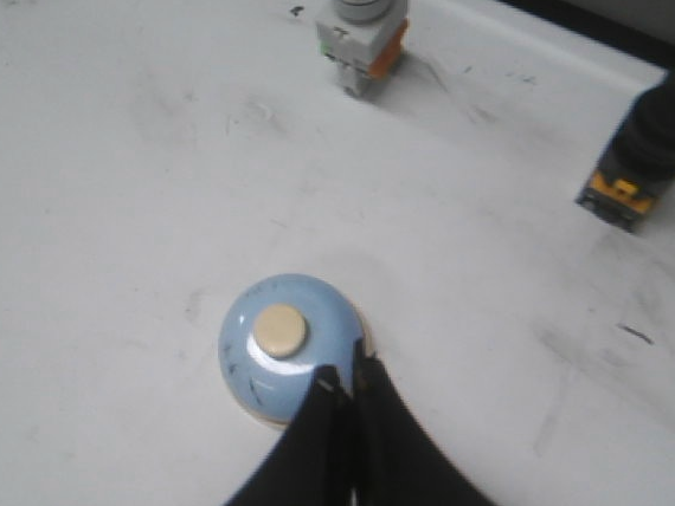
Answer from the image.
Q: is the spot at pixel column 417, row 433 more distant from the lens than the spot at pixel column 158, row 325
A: No
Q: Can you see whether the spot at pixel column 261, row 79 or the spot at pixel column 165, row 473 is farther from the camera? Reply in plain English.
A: The more distant is the spot at pixel column 261, row 79.
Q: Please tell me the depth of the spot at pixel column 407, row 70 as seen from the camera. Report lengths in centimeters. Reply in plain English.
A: Around 28.0 centimetres.
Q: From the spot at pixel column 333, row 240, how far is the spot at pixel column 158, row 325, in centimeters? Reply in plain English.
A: 8.2 centimetres
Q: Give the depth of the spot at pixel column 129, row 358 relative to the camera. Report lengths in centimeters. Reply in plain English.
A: It's 24.1 centimetres away.
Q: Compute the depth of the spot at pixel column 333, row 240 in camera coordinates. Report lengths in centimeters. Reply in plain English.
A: Roughly 25.1 centimetres from the viewpoint.
